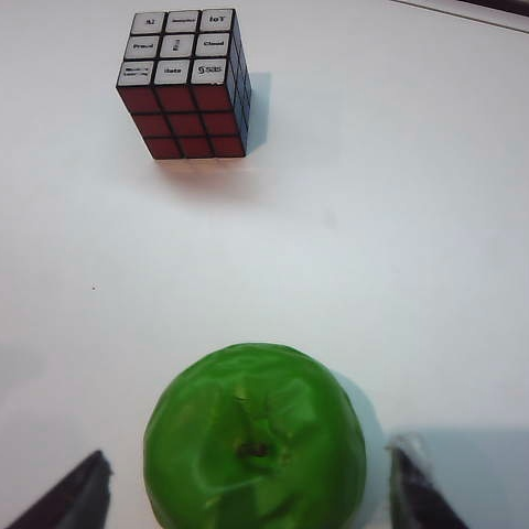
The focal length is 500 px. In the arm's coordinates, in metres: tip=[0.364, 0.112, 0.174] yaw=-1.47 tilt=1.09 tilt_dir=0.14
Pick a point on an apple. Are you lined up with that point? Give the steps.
Apple: at (256, 445)
Where the gripper would land if it went straight down: (286, 496)
Offset right in the image: about -0.010 m
Offset up in the image: about 0.014 m
Image right, in the arm's axes = (cos(yaw), sin(yaw)) = (cos(-1.47), sin(-1.47)) = (0.101, -0.995)
Image up, in the arm's axes = (-sin(yaw), cos(yaw)) = (0.995, 0.101)
Move = offset right * image right + offset up * image up = -0.010 * (0.101, -0.995) + 0.014 * (0.995, 0.101) = (0.013, 0.011) m
Target = tip + move = (0.364, 0.112) + (0.013, 0.011) = (0.377, 0.123) m
Length of the move = sqrt(0.013^2 + 0.011^2) = 0.017 m
Lined up (within 0.02 m)? 0.017 < 0.02, so yes
